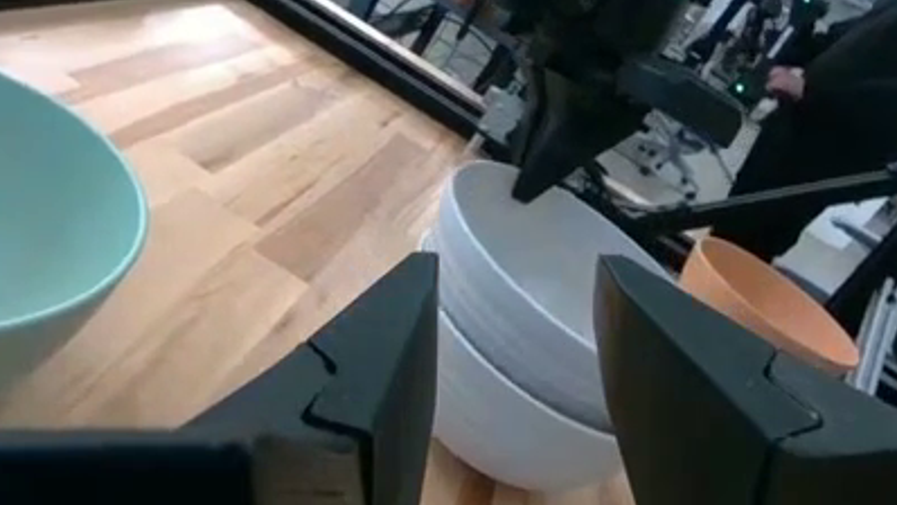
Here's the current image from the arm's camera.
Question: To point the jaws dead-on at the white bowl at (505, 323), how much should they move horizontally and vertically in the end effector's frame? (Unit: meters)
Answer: 0.007 m to the right, 0.104 m down.

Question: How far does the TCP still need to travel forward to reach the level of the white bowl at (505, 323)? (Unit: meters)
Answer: About 0.157 m.

